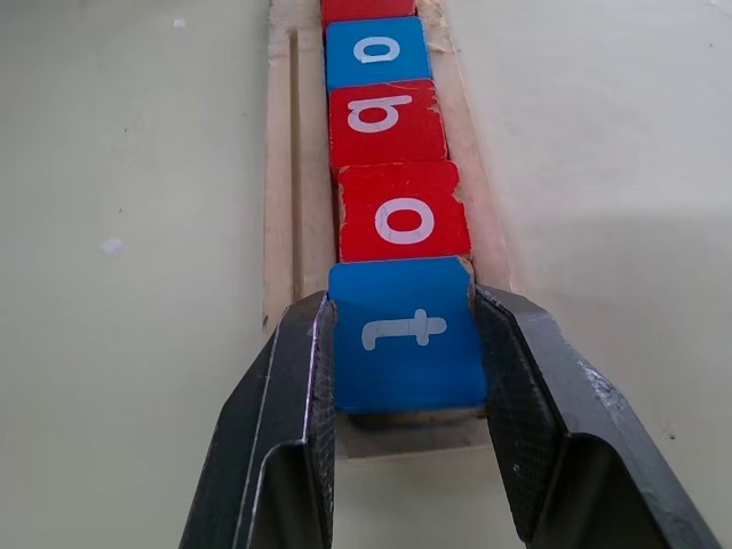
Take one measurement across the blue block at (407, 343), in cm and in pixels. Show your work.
Real size ≈ 3.2 cm
Edge pixels: (402, 261), (412, 410)
Size in the image = √((412 − 402)² + (410 − 261)²) = 149 px
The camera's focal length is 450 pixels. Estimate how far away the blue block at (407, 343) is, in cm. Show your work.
Depth = focal length × real size / size in the image = 450 × 3.2 / 149 = 9.7 cm
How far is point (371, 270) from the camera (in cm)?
9.9
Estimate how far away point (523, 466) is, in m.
0.067
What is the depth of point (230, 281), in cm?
11.7
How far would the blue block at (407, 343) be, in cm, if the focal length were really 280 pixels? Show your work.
Depth = focal length × real size / size in the image = 280 × 3.2 / 149 = 6.0 cm
